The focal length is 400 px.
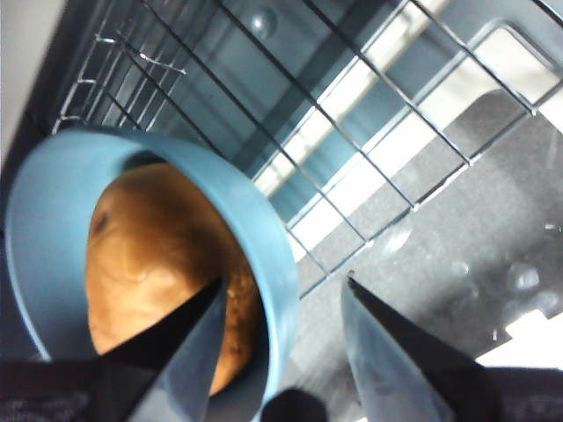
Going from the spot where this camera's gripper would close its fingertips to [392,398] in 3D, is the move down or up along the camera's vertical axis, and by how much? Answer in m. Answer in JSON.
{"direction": "down", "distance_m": 0.017}

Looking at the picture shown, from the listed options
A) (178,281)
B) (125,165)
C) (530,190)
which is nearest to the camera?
(178,281)

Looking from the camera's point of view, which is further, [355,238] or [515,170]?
[355,238]

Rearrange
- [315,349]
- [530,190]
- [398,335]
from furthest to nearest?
1. [315,349]
2. [530,190]
3. [398,335]

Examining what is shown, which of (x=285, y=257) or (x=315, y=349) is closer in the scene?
(x=285, y=257)

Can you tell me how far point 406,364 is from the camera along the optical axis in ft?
0.27

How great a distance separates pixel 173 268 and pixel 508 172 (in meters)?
0.17

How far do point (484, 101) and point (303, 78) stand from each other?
0.09 meters

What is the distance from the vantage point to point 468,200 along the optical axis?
20.9 centimetres

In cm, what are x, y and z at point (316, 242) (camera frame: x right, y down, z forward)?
(1.8, 2.1, 25.6)

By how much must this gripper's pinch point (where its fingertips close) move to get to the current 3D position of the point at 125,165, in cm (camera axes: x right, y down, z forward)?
(-6.3, -4.3, 2.0)

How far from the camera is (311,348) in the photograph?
28.1cm

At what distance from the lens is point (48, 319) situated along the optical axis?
163 millimetres

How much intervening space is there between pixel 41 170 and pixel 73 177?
1.3 cm

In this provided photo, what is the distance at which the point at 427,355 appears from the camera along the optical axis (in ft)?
0.28

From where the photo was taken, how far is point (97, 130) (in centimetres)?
12.5

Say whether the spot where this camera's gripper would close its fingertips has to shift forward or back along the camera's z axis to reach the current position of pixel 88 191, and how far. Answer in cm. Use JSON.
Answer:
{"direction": "forward", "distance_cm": 2.7}

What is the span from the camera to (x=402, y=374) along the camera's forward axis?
8.5cm

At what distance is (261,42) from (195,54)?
45 mm

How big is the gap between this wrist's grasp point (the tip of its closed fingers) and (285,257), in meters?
0.01

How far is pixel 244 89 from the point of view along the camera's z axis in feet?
0.74

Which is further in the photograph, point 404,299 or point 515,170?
point 404,299

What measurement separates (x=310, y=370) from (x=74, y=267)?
0.18m

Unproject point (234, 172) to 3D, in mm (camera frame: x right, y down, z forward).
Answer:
(-19, -13, 139)

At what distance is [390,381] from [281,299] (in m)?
0.04

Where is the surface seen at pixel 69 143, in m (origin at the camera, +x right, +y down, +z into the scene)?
(-0.072, -0.022, 0.131)

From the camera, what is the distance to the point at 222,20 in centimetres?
21.9
